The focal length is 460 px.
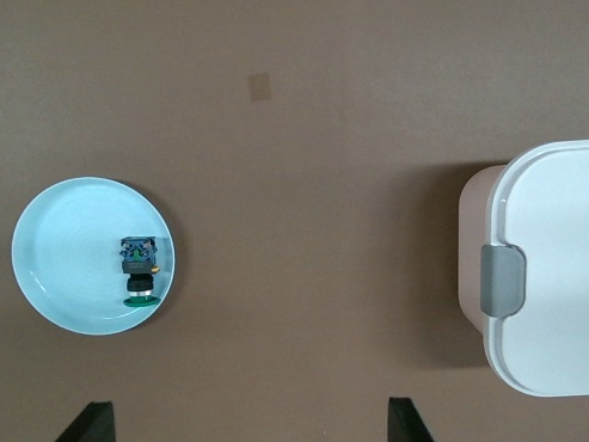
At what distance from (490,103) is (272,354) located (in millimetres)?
394

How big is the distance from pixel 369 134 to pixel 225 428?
40.3cm

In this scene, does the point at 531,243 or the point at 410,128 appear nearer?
the point at 531,243

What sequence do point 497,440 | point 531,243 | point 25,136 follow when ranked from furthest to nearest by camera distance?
point 497,440
point 25,136
point 531,243

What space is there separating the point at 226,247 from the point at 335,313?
15.4 centimetres

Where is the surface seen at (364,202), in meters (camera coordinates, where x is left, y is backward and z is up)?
(-0.083, -0.549, 0.022)

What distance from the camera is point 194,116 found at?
524 mm

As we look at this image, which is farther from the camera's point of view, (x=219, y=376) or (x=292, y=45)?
(x=219, y=376)

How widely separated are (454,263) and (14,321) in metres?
0.53

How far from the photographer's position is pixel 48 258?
53.1 cm

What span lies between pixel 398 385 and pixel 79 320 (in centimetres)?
39.8

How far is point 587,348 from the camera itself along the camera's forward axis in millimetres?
422

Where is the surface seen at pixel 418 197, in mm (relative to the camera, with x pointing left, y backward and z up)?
(-147, -553, 27)

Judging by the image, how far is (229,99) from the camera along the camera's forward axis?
20.65 inches

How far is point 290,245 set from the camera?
55.0 cm

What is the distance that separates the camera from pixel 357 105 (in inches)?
21.05

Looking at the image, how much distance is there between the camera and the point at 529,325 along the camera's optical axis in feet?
1.36

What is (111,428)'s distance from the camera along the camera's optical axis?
144 millimetres

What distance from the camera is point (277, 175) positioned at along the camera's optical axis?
1.768 ft

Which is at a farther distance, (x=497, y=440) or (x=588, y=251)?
(x=497, y=440)

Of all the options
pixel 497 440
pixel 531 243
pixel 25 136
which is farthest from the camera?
pixel 497 440

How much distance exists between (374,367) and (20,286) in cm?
43.1

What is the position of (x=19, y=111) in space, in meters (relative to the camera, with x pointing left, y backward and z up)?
(0.308, -0.511, 0.123)
